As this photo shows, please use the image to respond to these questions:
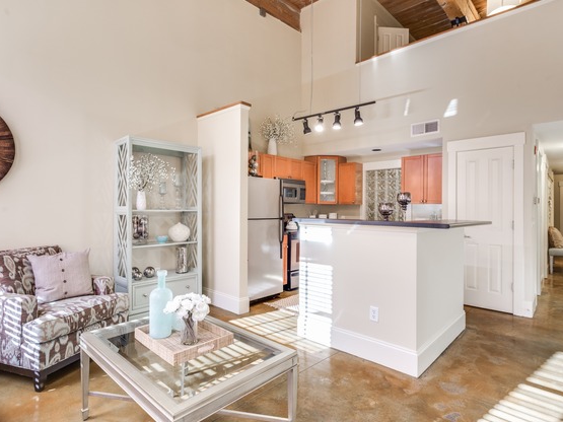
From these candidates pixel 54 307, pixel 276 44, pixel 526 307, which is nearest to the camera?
pixel 54 307

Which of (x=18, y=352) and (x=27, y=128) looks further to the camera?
(x=27, y=128)

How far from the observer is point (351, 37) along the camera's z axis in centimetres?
579

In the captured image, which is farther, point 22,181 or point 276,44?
point 276,44

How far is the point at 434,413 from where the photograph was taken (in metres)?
2.13

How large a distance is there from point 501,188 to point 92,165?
4834 mm

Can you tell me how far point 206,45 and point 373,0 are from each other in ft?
11.1

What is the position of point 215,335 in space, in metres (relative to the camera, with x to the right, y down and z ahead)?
(-0.39, 0.74, 1.98)

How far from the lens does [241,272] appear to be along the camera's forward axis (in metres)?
4.10

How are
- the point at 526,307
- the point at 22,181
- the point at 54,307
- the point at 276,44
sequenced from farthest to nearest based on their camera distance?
the point at 276,44 > the point at 526,307 > the point at 22,181 > the point at 54,307

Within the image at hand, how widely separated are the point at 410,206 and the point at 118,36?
5.05m

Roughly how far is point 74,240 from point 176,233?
3.48ft

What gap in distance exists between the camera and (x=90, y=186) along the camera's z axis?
3593 mm

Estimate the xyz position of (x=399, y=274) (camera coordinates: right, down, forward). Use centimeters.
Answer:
(92, 50, 266)

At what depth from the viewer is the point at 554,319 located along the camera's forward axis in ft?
13.1

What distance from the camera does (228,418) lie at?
6.68 feet

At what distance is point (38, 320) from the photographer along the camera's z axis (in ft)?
7.51

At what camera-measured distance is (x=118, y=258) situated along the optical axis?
12.2 ft

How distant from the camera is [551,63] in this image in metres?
3.92

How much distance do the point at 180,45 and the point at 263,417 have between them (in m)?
4.41

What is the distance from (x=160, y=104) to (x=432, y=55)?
12.6 feet

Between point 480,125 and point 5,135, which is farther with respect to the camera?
point 480,125

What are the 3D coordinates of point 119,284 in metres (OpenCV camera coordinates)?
(-1.81, 0.82, 3.67)
